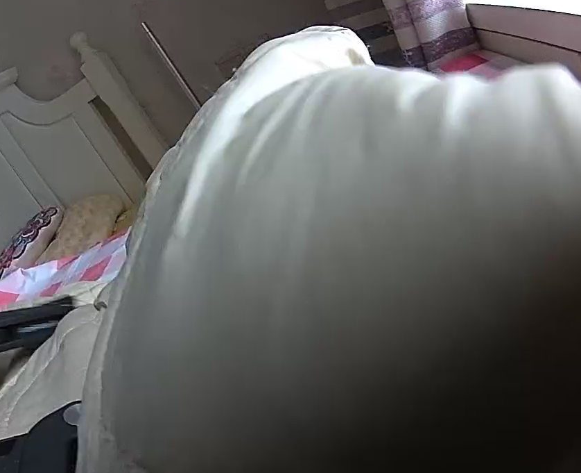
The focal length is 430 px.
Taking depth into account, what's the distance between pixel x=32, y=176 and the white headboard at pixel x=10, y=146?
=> Around 13.1 centimeters
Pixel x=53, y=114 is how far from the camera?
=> Around 115.3 centimeters
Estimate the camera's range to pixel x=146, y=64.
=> Around 112.8 centimeters
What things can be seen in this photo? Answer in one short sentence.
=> There is a large pale padded fabric item, a white headboard, pillows, checked bedding, a patterned curtain, a windowsill and some black gripper parts.
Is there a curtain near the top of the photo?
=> Yes, there is.
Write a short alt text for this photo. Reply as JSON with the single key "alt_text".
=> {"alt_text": "A large pale padded fabric item fills the view in a bedroom, with part of a bed behind it."}
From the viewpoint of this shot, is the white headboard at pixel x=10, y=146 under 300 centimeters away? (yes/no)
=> Yes
